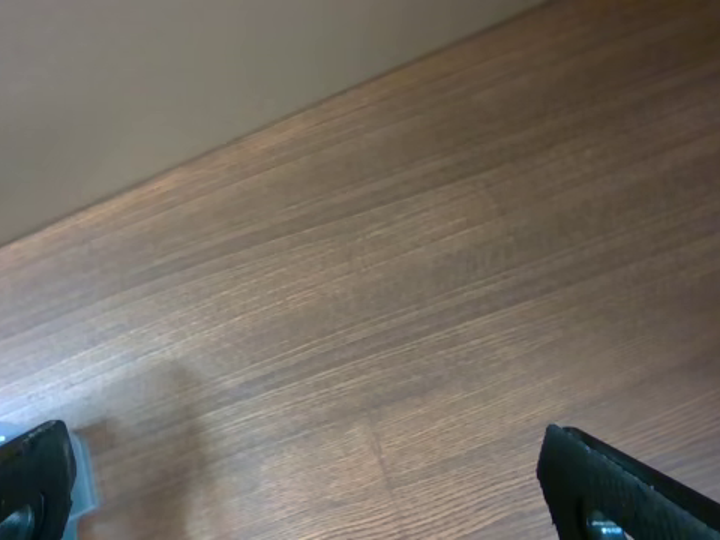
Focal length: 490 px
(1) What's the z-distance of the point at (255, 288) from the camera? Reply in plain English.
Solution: 42.3 cm or so.
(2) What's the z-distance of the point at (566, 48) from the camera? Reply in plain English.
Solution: 47.0 cm or so.
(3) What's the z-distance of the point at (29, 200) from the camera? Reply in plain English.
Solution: 41.9 cm or so.
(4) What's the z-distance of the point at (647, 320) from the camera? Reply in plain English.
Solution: 38.9 cm or so.
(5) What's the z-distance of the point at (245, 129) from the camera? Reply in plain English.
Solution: 46.4 cm or so.
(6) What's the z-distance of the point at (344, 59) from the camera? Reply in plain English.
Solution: 43.8 cm or so.
